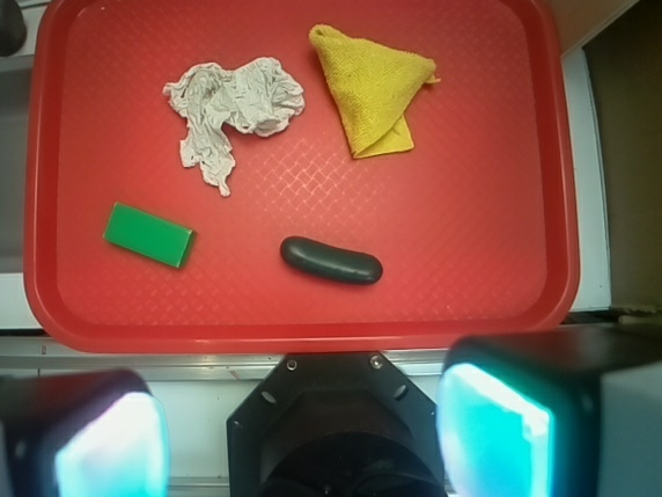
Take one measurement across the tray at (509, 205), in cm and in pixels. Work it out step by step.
True size ~ 40.8 cm
Edge pixels: (28, 163), (571, 163)
Size in the image = 571 - 28 = 543 px
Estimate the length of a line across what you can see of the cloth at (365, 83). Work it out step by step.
True size ~ 6.9 cm
Edge pixels: (347, 141), (378, 43)
Size in the image = sqrt((378 - 347)**2 + (141 - 43)**2) = 103 px
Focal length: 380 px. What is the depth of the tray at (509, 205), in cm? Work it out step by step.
Depth = focal length * true size / size in the image = 380 * 40.8 / 543 = 28.6 cm
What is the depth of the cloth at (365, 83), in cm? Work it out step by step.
Depth = focal length * true size / size in the image = 380 * 6.9 / 103 = 25.5 cm
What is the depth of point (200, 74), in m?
0.267
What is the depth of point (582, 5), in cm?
25.0
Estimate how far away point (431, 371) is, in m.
0.280
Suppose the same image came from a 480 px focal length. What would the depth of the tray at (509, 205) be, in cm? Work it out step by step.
Depth = focal length * true size / size in the image = 480 * 40.8 / 543 = 36.1 cm
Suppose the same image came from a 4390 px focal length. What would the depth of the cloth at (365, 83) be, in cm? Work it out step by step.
Depth = focal length * true size / size in the image = 4390 * 6.9 / 103 = 294.1 cm
